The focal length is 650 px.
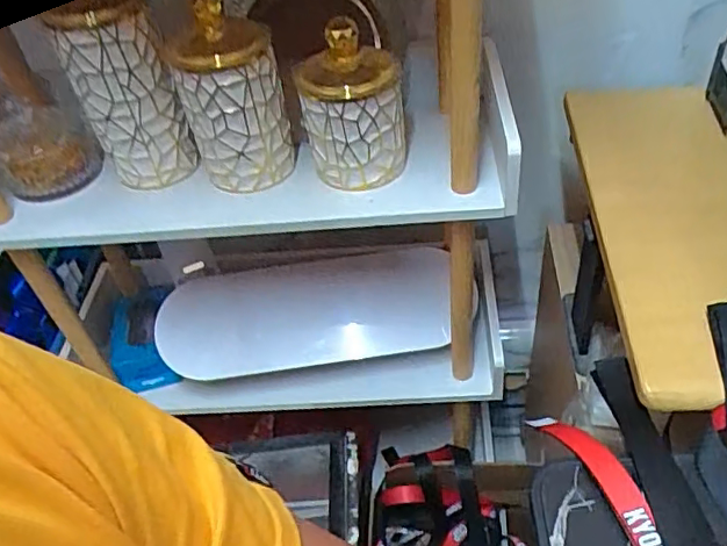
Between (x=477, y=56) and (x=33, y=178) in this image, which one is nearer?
(x=477, y=56)

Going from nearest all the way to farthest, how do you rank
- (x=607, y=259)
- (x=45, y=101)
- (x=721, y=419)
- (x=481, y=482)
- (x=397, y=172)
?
(x=721, y=419) < (x=607, y=259) < (x=397, y=172) < (x=45, y=101) < (x=481, y=482)

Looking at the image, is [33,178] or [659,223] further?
[33,178]

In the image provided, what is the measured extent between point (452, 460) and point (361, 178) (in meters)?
0.463

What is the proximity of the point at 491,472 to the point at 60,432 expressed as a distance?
79.7 centimetres

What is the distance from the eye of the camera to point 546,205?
1.017 metres

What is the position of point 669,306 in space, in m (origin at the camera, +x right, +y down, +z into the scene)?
(0.261, 0.028, 0.538)

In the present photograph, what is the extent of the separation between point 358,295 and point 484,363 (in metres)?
0.210

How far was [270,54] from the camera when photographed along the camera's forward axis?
2.272ft

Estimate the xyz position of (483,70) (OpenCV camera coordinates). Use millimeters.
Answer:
(127, -213, 686)

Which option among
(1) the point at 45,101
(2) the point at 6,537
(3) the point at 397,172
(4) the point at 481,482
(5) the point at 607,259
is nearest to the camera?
(2) the point at 6,537

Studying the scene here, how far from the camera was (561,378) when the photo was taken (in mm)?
1141

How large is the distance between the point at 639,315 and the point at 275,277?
569 mm

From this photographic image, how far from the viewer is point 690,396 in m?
0.462

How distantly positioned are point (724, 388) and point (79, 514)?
436 millimetres

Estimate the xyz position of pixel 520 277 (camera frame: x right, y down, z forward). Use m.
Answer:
(0.283, 0.007, 1.152)

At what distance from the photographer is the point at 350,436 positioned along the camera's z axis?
0.998 m

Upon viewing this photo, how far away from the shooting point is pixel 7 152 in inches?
29.79

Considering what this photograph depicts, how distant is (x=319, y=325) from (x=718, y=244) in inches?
21.99

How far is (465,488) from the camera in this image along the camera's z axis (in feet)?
3.232

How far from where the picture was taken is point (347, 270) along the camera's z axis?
959 mm

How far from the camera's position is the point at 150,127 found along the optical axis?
735mm
